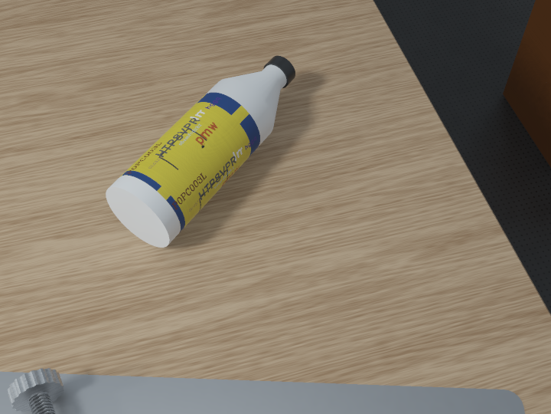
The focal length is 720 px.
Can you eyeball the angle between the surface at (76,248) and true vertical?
Approximately 90 degrees.

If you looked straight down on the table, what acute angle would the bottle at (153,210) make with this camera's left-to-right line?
Approximately 56 degrees.

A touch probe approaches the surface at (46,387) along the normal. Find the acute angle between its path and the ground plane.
Approximately 1 degree.

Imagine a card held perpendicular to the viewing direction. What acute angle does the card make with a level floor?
Approximately 37 degrees.

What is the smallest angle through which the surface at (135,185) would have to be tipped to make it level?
Approximately 4 degrees.

